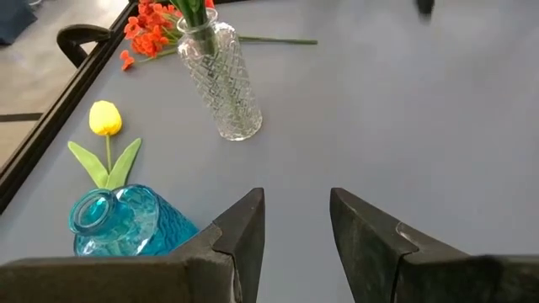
(1) Counting pixel rows from the top of the image, which of the blue vase or the broad leaf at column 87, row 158 has the higher row index?
Solution: the blue vase
(2) To push the broad leaf toward the gripper, which side of it should your hand go on, left or right, as seen from the camera?
Solution: left
(3) Scanning this photo from bottom to top, which of the blue vase or the broad leaf do you reach last?
Solution: the broad leaf
